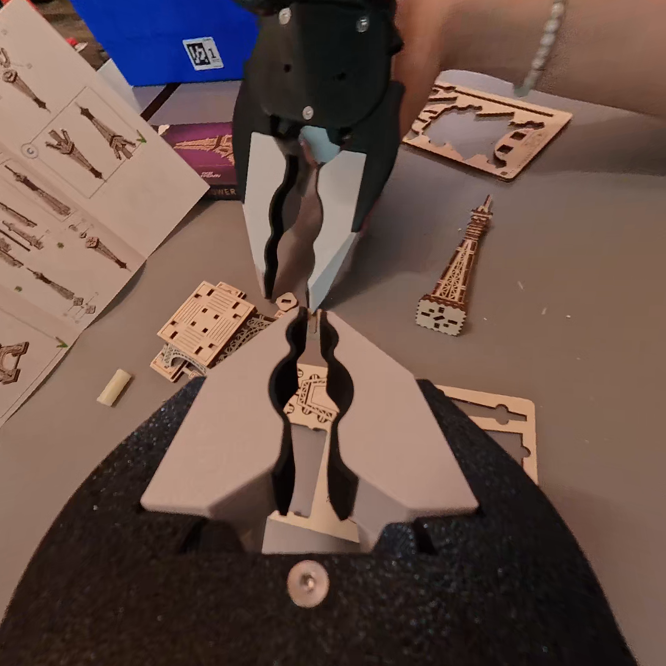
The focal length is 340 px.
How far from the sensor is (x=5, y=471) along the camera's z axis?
211mm

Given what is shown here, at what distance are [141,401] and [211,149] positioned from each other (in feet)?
0.81

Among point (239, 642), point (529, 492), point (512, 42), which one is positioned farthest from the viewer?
point (512, 42)

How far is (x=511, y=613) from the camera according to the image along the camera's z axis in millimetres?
47

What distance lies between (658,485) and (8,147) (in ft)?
1.45

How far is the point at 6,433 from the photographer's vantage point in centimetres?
22.5

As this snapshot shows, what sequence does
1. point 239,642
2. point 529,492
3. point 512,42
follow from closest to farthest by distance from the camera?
1. point 239,642
2. point 529,492
3. point 512,42

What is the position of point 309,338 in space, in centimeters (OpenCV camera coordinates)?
(-1.8, 0.5, 23.4)

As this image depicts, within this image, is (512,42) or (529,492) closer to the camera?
(529,492)

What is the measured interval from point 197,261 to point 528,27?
0.857ft

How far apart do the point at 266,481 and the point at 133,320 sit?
24.7cm

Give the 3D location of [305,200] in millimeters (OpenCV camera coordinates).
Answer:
(-27, -115, 305)

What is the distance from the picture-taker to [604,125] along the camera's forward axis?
0.30 meters

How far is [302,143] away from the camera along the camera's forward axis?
0.743 ft

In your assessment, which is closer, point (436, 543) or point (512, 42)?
point (436, 543)

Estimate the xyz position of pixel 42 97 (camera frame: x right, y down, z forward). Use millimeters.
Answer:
(-214, -171, 243)

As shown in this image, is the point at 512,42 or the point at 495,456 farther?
the point at 512,42

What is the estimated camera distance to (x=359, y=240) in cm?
27.3

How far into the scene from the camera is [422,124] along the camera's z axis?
0.33 meters

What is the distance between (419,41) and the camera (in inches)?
8.03

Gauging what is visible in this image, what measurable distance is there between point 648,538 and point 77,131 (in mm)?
430

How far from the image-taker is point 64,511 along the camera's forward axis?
0.06 metres

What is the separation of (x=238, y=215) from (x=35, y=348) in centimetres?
19.2
